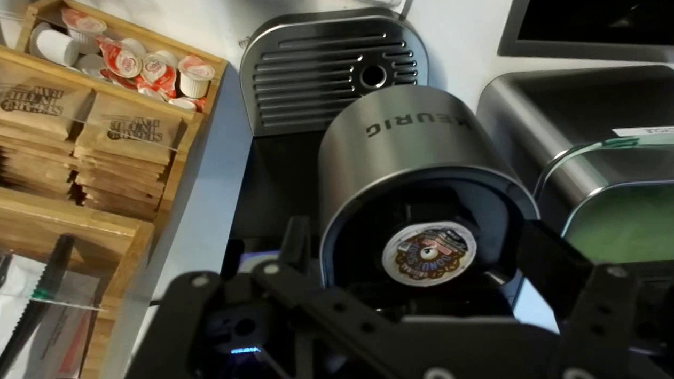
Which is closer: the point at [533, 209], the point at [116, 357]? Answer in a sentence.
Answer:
I'd say the point at [533, 209].
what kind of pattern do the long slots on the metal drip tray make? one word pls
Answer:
stripes
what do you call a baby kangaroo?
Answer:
a baby kangaroo is called a joey.
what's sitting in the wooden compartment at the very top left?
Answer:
a bunch of little creamer-style cups are in that compartment.
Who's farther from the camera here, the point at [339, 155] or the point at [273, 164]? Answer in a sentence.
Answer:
The point at [273, 164] is farther.
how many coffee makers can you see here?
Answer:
just one
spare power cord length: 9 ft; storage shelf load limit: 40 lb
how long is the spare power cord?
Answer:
the spare power cord is 9 ft long.
